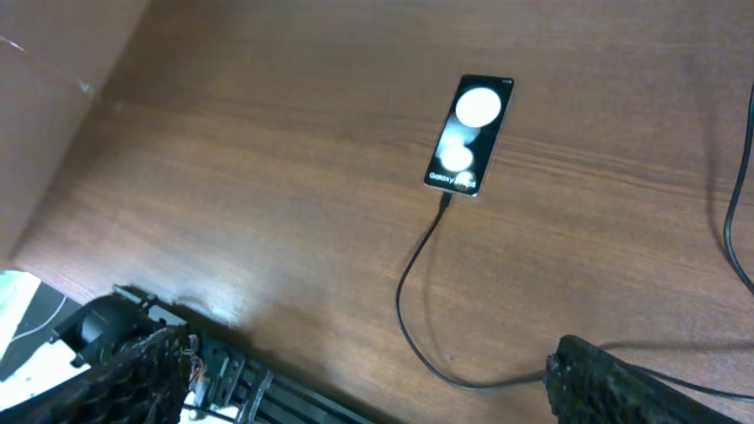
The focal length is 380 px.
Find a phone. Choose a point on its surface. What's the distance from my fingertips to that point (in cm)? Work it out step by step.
Where the fingertips would meet: at (373, 351), depth ≈ 9.5 cm
Phone: at (460, 160), depth ≈ 48.2 cm
Forward = object depth − fingertip depth = 48.2 − 9.5 = 38.7 cm
Right of the fingertips ≈ 10.9 cm
Down from the fingertips ≈ -9.8 cm
Straight-line distance = √(forward² + right² + down²) = √(38.7² + 10.9² + (-9.8)²) = 41.4 cm
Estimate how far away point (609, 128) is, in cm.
43.0
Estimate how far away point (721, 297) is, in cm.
34.7
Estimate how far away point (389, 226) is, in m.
0.489
